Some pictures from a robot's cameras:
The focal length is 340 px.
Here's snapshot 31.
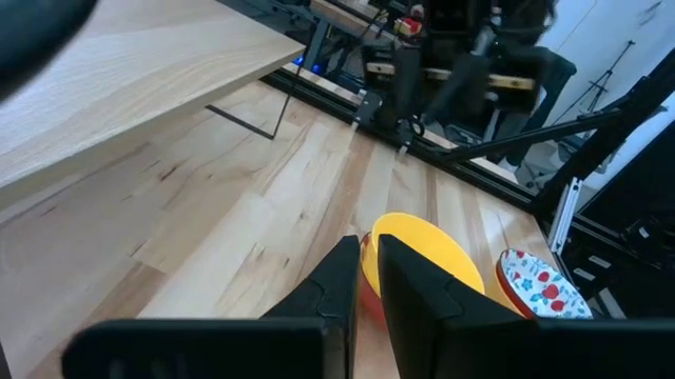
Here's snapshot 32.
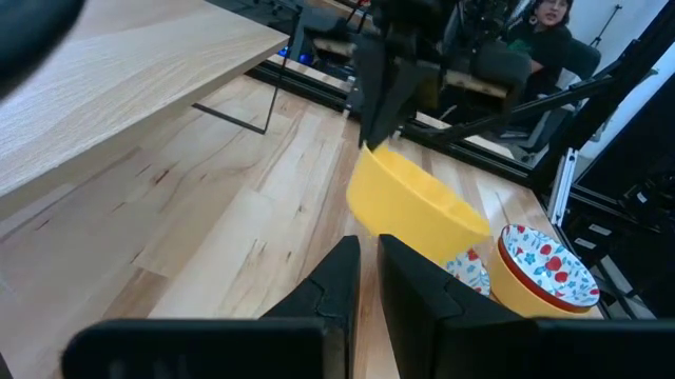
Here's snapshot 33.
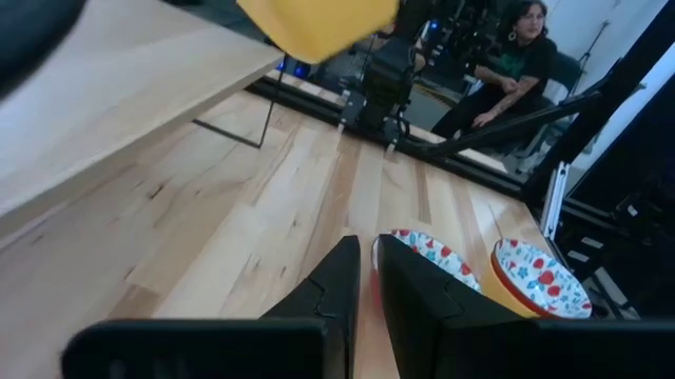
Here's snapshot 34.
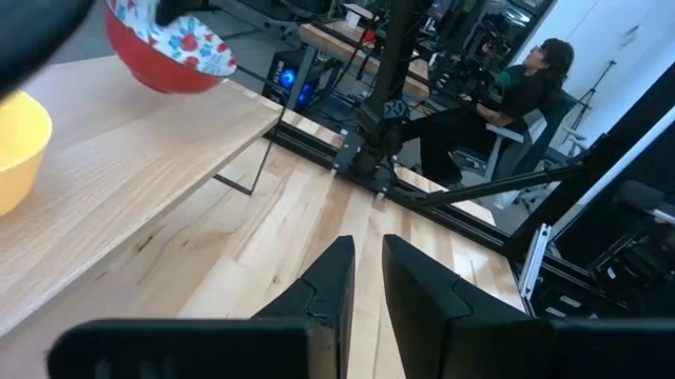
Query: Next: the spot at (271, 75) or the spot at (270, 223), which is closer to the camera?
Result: The spot at (270, 223).
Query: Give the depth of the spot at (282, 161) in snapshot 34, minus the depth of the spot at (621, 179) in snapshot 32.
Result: -179.3 cm.
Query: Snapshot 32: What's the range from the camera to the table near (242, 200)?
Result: 38.8 cm.
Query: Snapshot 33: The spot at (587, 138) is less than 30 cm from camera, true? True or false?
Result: False.
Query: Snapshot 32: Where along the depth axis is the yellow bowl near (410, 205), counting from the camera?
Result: 21.7 cm.
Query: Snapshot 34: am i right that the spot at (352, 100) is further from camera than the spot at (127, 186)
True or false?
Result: True.
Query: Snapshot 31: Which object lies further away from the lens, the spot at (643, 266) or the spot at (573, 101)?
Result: The spot at (573, 101).
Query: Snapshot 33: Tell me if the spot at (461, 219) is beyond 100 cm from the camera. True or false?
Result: False.
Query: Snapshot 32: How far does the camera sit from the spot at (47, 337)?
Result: 22.3 cm.
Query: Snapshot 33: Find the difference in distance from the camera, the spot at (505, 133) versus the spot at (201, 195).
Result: 24.2 cm.
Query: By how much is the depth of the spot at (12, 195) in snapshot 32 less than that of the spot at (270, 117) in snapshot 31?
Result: 44.4 cm.
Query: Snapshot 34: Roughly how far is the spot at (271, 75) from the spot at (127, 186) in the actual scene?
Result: 260.1 cm.
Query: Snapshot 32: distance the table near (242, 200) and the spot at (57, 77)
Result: 21.3 cm.
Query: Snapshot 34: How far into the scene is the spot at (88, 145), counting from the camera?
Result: 26.9 cm.
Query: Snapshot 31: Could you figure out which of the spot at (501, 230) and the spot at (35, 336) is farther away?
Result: The spot at (501, 230).
